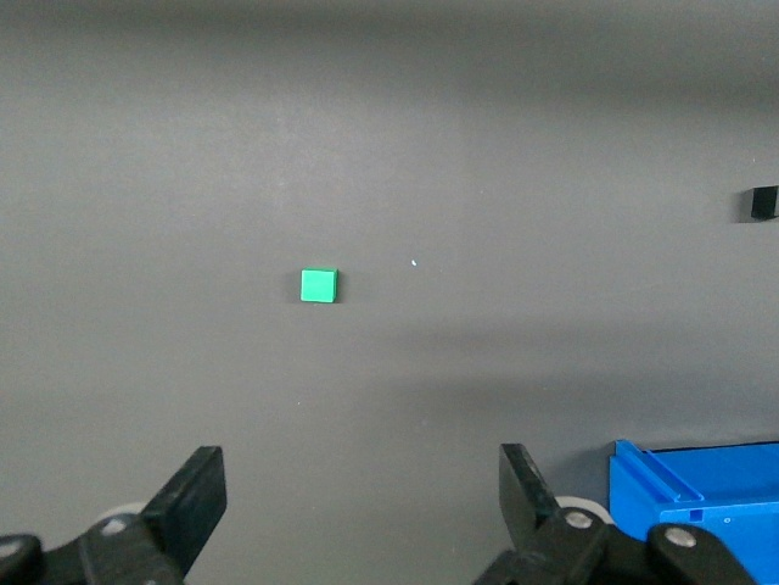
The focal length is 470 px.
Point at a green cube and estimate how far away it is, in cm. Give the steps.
Location: (319, 287)
Edges: (300, 286), (337, 286)
Size in the image = 337 − 300 = 37 px
Physical size ≈ 4.4 cm
Distance = focal length × physical size / size in the image = 470 × 4.4 / 37 = 55.9 cm
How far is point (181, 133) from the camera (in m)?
0.54
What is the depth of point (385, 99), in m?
0.54
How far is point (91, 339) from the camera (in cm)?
56.6
